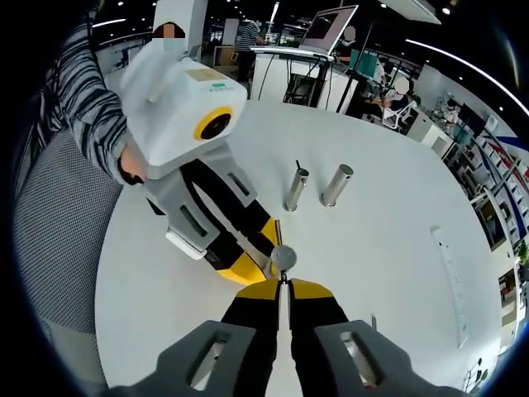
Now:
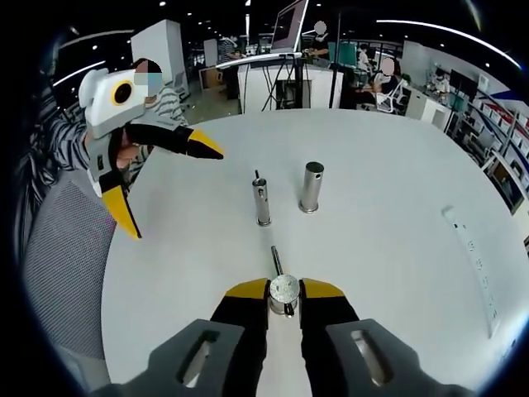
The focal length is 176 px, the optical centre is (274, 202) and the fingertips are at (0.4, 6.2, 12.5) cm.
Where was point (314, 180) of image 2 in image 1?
[342, 180]
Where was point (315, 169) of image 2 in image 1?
[346, 171]
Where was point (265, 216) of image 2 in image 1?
[294, 202]
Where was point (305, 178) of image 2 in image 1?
[335, 176]
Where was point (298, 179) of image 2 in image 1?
[321, 175]
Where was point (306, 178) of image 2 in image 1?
[335, 176]
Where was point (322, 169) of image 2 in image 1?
[351, 173]
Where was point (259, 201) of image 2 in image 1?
[296, 188]
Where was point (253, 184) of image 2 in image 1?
[297, 173]
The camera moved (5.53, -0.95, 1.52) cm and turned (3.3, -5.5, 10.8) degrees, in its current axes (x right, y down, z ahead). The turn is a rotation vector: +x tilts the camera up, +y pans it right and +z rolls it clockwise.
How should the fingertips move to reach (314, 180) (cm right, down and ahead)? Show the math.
Match in image 1: (342, 180)
Lens distortion: too large to triangulate
Estimated depth ≈ 18.1 cm
Right of the camera = (x - centre x) · depth / focal length = (314 - 274) · 18.1 / 176 = 4.1 cm
Down from the camera = (y - centre y) · depth / focal length = (180 - 202) · 18.1 / 176 = -2.3 cm
From the fingertips = (right, down, depth) - fingertips = (4.1, -2.3, 18.1) - (0.4, 6.2, 12.5) = (3.7, -8.5, 5.6) cm
Is that point where the fingertips would close? no
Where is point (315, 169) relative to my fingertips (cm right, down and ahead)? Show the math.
Match in image 1: (346, 171)
Lens distortion: too large to triangulate
Estimated depth ≈ 17.7 cm
Right of the camera ≈ 4.2 cm
Down from the camera ≈ -3.5 cm
From the fingertips = (right, down, depth) - fingertips = (4.2, -3.5, 17.7) - (0.4, 6.2, 12.5) = (3.8, -9.7, 5.2) cm
Is that point where the fingertips would close? no
